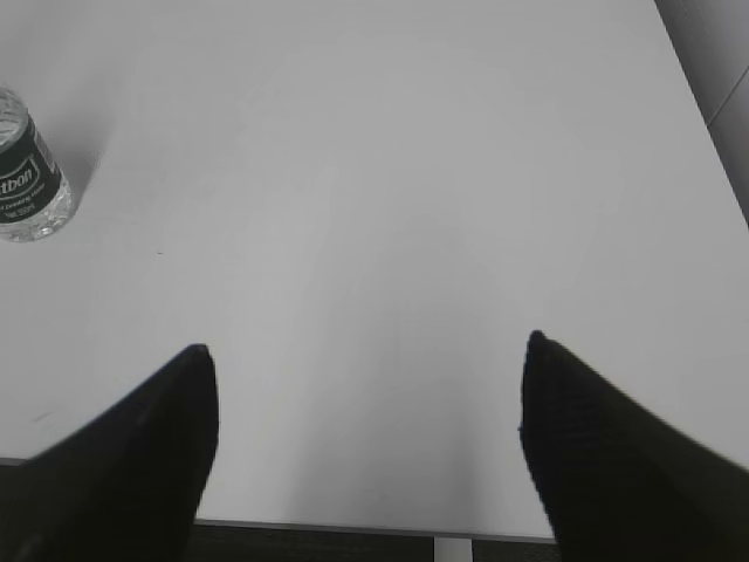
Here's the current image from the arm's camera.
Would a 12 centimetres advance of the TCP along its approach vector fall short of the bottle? yes
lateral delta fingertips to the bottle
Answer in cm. 20.4 to the left
